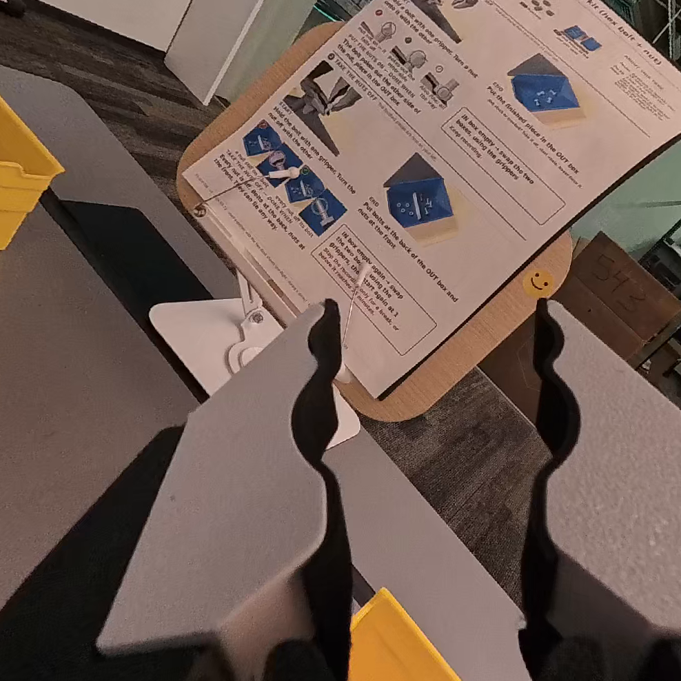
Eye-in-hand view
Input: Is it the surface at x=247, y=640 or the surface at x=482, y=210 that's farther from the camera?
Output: The farther one is the surface at x=482, y=210.
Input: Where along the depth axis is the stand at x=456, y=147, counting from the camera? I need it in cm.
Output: I'd say 47.1 cm.
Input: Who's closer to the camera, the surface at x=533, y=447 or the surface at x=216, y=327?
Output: the surface at x=216, y=327
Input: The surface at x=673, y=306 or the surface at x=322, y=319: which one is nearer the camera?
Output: The closer one is the surface at x=322, y=319.
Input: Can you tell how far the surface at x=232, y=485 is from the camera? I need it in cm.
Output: 8.5 cm, roughly.
